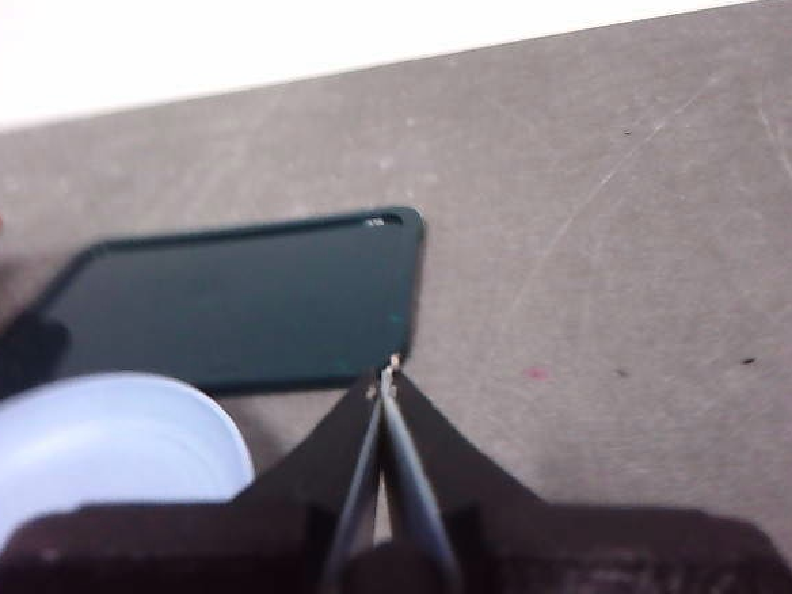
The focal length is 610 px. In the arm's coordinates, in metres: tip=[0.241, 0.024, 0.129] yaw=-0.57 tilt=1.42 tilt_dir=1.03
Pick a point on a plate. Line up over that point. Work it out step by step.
Plate: pixel (72, 445)
Spot straight below the gripper: below the image
Offset right in the image ≈ -0.178 m
Offset up in the image ≈ 0.129 m
Image right, in the arm's axes = (cos(yaw), sin(yaw)) = (cos(-0.57), sin(-0.57)) = (0.842, -0.540)
Image up, in the arm's axes = (-sin(yaw), cos(yaw)) = (0.540, 0.842)
Move = offset right × image right + offset up × image up = -0.178 × (0.842, -0.540) + 0.129 × (0.540, 0.842) = (-0.080, 0.205) m
Goal = tip + move = (0.241, 0.024) + (-0.080, 0.205) = (0.161, 0.229) m
Distance to move = √((-0.080)² + 0.205²) = 0.220 m
Lined up before moving (within 0.02 m)? 0.220 ≥ 0.02, so no
